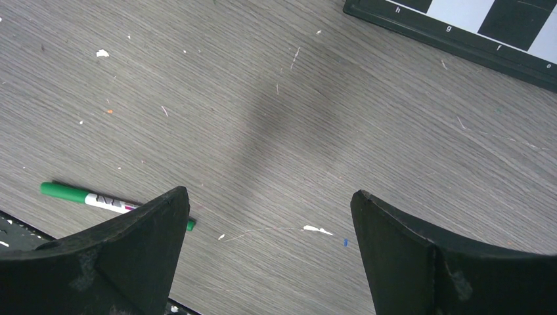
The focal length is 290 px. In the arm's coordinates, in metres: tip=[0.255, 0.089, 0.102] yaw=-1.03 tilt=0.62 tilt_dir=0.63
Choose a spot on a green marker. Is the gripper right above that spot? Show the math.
Green marker: pixel (56, 190)
Where the gripper would land: (278, 154)
Offset right in the picture: about -0.200 m
Offset up in the picture: about -0.035 m
Picture right, in the arm's axes = (cos(yaw), sin(yaw)) = (cos(-1.03), sin(-1.03)) = (0.515, -0.857)
Picture up, in the arm's axes = (-sin(yaw), cos(yaw)) = (0.857, 0.515)
Move = offset right * picture right + offset up * picture up = -0.200 * (0.515, -0.857) + (-0.035) * (0.857, 0.515) = (-0.133, 0.153) m
Target = tip + move = (0.255, 0.089) + (-0.133, 0.153) = (0.122, 0.242) m
Length of the move = sqrt((-0.133)^2 + 0.153^2) = 0.203 m
Lined up (within 0.02 m)? 0.203 >= 0.02, so no
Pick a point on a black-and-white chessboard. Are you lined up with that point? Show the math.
Black-and-white chessboard: pixel (496, 32)
Where the gripper would land: (278, 154)
Offset right in the picture: about 0.142 m
Offset up in the picture: about 0.089 m
Picture right, in the arm's axes = (cos(yaw), sin(yaw)) = (cos(-1.03), sin(-1.03)) = (0.515, -0.857)
Picture up, in the arm's axes = (-sin(yaw), cos(yaw)) = (0.857, 0.515)
Move = offset right * picture right + offset up * picture up = 0.142 * (0.515, -0.857) + 0.089 * (0.857, 0.515) = (0.149, -0.076) m
Target = tip + move = (0.255, 0.089) + (0.149, -0.076) = (0.404, 0.013) m
Length of the move = sqrt(0.149^2 + (-0.076)^2) = 0.167 m
Lined up (within 0.02 m)? 0.167 >= 0.02, so no
